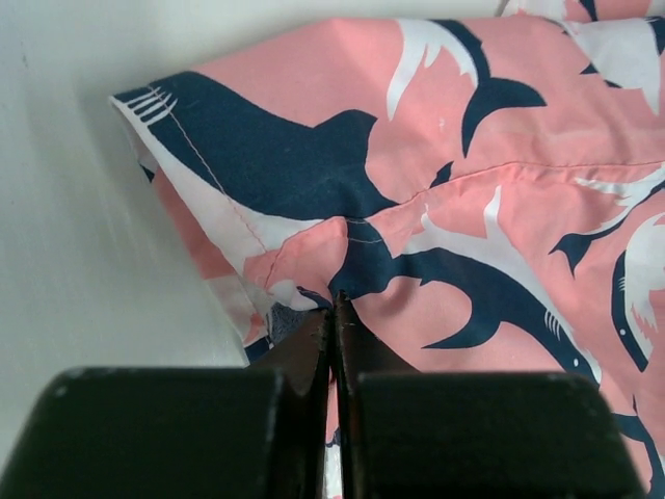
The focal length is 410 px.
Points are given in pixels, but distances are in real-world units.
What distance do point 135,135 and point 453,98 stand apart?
11.3 cm

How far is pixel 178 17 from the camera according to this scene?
138 mm

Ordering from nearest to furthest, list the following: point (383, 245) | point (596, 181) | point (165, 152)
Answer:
point (165, 152)
point (383, 245)
point (596, 181)

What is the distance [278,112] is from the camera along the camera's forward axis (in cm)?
12.8

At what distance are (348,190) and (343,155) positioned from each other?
12 mm

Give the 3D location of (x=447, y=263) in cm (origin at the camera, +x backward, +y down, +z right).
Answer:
(-16.6, 0.4, 4.4)

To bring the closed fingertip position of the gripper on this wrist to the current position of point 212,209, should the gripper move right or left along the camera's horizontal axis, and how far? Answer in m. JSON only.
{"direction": "left", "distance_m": 0.036}

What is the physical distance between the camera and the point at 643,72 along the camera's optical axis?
0.186 m

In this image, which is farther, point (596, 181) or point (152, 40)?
point (596, 181)

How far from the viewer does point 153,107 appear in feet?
0.380

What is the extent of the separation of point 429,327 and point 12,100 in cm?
15.7

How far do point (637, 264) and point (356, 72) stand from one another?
0.762 ft

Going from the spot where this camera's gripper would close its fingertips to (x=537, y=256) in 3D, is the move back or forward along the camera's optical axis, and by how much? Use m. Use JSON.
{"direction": "forward", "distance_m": 0.058}

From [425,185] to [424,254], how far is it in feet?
0.088

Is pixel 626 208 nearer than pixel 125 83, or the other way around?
pixel 125 83

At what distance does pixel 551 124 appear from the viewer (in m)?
0.173

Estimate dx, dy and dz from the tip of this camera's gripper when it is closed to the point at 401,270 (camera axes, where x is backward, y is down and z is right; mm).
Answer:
(-7, -12, 26)

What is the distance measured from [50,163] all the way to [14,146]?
0.41 inches

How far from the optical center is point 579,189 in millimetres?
198

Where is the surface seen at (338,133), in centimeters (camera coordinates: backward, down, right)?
(-13.7, -4.1, 0.0)

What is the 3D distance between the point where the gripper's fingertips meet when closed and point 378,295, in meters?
0.017

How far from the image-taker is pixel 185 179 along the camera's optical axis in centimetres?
12.0

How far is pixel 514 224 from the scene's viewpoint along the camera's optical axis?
0.634ft

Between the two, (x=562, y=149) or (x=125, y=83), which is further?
(x=562, y=149)

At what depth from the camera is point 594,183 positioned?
0.197 meters

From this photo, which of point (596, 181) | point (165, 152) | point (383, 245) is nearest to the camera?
point (165, 152)

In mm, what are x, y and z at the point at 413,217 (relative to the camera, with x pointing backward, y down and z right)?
(-160, -14, 29)
